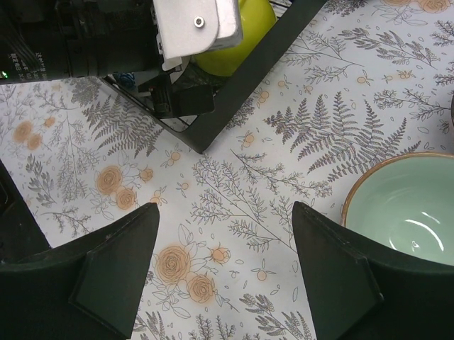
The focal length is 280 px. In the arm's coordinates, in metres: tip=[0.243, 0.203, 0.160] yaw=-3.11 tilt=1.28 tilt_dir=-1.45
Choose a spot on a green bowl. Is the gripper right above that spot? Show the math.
Green bowl: pixel (399, 205)
Spot straight below the gripper: (269, 245)
Offset right in the image: about 0.116 m
Offset up in the image: about 0.024 m
Image right, in the arm's axes = (cos(yaw), sin(yaw)) = (cos(-3.11), sin(-3.11)) = (-1.000, -0.032)
Image up, in the arm's axes = (-sin(yaw), cos(yaw)) = (0.032, -1.000)
Move = offset right * image right + offset up * image up = 0.116 * (-1.000, -0.032) + 0.024 * (0.032, -1.000) = (-0.115, -0.028) m
Goal = tip + move = (0.243, 0.203) + (-0.115, -0.028) = (0.128, 0.175) m
Length of the move = sqrt((-0.115)^2 + (-0.028)^2) = 0.118 m
Lined up (within 0.02 m)? 0.118 >= 0.02, so no
